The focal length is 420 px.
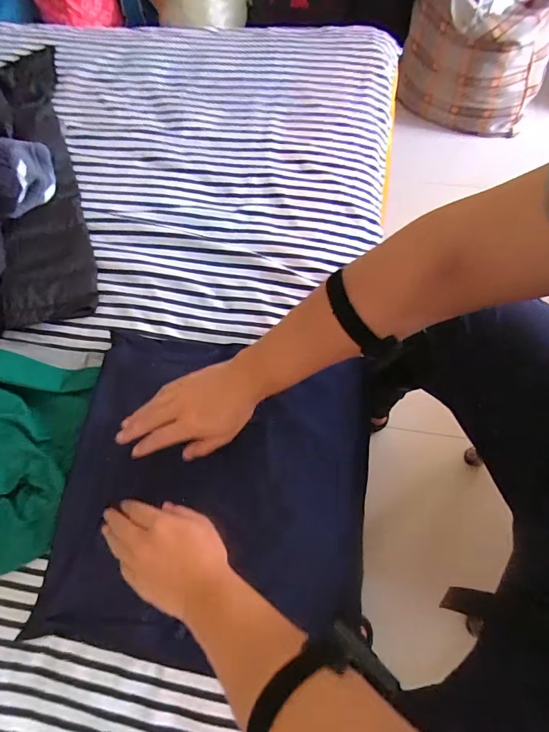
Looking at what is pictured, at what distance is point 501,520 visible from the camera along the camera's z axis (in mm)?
938

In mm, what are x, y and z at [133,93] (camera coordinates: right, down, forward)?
(-267, -517, 790)

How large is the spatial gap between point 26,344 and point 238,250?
0.335 metres

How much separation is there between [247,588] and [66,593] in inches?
10.20

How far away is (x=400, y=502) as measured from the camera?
0.993 m

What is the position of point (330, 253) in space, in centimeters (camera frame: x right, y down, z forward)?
(8.7, -17.4, 64.3)

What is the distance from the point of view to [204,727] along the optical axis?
1.418 feet

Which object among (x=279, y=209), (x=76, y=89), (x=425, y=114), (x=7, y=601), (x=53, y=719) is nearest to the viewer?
(x=53, y=719)

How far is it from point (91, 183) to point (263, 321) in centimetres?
41.4

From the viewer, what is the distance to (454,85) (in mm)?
1247

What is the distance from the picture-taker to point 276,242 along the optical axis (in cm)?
65.1

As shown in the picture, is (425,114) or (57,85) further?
(425,114)

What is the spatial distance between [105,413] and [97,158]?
481mm

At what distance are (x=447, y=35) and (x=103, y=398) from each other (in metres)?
1.389

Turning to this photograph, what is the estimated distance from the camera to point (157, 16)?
4.613ft

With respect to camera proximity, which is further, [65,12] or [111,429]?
[65,12]

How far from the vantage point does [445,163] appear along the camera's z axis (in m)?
1.374

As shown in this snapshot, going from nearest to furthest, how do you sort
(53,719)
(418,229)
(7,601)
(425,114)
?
1. (418,229)
2. (53,719)
3. (7,601)
4. (425,114)

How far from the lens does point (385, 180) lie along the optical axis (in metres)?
0.719

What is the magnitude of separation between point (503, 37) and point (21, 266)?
131.6 cm

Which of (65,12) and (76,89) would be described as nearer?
(76,89)

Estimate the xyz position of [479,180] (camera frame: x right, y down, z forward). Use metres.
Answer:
(0.688, -0.624, 1.391)

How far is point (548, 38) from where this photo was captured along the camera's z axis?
115.0 cm
